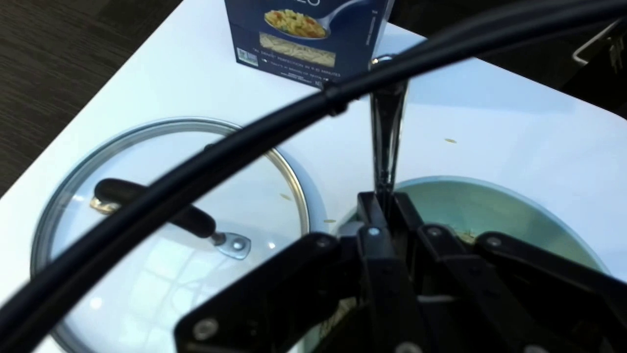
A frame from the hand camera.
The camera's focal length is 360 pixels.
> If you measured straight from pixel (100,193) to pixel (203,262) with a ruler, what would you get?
About 7.6cm apart.
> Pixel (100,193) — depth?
I'd estimate 17.8cm.
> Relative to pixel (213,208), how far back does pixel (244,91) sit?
Just about 4.4cm.
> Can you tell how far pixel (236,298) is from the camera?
It's roughly 9.4cm from the lens.
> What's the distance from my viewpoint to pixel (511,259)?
Somewhere near 11.2cm.
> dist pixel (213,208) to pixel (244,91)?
approx 10.0cm
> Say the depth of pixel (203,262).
It's about 22.8cm away.
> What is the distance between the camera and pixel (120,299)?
21.6cm, roughly.
